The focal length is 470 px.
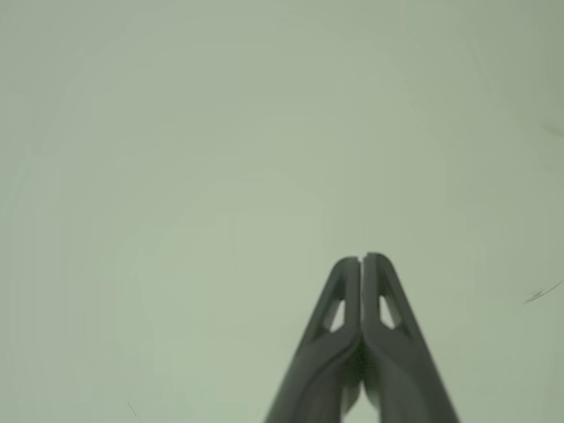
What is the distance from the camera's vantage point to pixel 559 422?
767 mm

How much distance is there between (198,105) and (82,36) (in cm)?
11.9

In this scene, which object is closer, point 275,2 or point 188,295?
point 275,2

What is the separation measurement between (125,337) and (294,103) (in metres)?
0.398

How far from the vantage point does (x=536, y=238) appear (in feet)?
1.918

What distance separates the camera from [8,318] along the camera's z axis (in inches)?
25.39

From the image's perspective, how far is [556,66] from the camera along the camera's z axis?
481mm

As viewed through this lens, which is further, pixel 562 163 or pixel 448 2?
pixel 562 163

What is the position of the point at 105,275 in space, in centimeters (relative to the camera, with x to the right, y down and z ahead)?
(-21.9, 8.1, 61.5)

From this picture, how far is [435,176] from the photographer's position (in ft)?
1.789

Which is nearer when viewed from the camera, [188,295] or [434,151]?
[434,151]

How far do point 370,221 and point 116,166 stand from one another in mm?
294

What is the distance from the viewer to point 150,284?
24.50 inches

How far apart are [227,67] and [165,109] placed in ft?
0.254

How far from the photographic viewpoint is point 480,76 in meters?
0.488

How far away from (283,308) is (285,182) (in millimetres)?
189

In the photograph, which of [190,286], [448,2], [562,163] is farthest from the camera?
[190,286]

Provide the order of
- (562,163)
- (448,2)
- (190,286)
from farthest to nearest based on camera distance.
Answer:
(190,286), (562,163), (448,2)

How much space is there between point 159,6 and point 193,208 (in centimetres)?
21.2

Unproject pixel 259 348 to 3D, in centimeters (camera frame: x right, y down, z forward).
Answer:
(-3.2, 19.8, 68.1)

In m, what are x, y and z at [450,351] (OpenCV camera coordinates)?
(0.254, 0.212, 0.684)

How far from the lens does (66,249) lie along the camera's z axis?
595 mm

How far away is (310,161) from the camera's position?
0.539 metres
